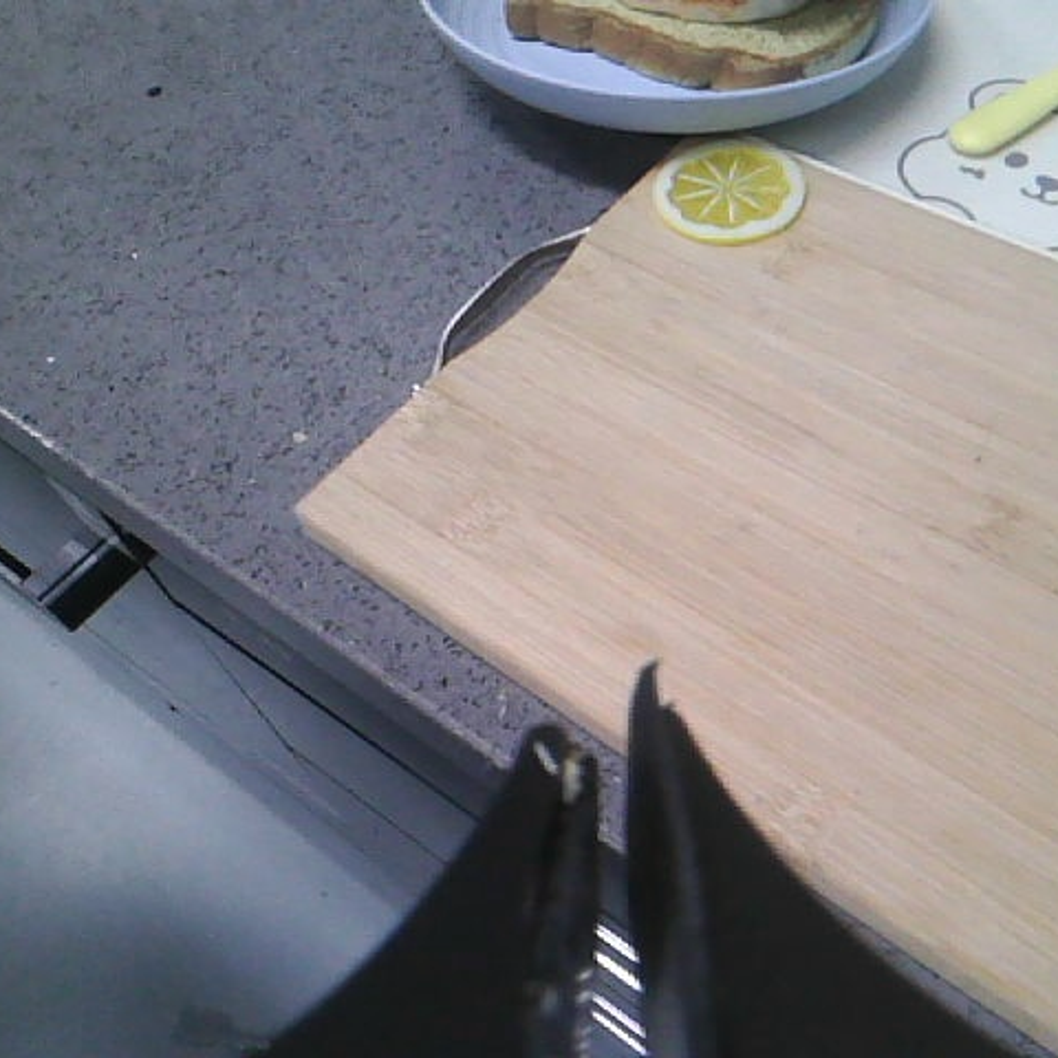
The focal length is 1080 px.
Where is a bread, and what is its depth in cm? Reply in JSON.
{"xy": [825, 34], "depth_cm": 44.2}
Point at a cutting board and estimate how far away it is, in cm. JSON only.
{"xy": [933, 505], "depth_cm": 33.7}
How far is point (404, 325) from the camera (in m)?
0.411
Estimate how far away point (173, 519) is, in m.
0.367
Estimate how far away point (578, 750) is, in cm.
10.7
